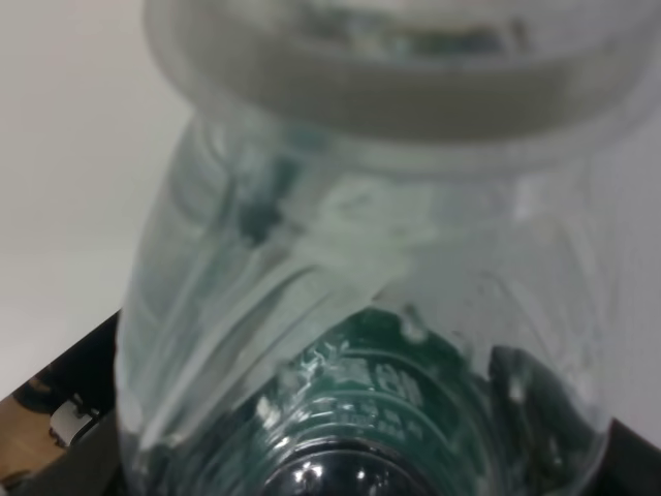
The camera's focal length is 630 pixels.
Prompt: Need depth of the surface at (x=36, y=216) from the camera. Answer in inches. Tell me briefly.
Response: The surface at (x=36, y=216) has a depth from the camera of 10.8 inches.

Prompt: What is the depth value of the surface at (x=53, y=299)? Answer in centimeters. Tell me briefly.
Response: Measured from the camera, the surface at (x=53, y=299) is 33.0 centimeters away.

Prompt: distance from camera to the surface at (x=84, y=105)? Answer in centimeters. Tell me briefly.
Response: Seen from the camera, the surface at (x=84, y=105) lies at a depth of 24.8 centimeters.

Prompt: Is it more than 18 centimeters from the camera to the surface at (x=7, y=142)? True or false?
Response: True

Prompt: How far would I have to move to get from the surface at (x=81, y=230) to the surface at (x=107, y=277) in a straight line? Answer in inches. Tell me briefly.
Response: Straight-line distance, the surface at (x=81, y=230) to the surface at (x=107, y=277): 2.2 inches.

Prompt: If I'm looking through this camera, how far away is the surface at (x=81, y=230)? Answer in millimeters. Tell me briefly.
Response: Looking through the camera, the surface at (x=81, y=230) is about 305 millimeters away.

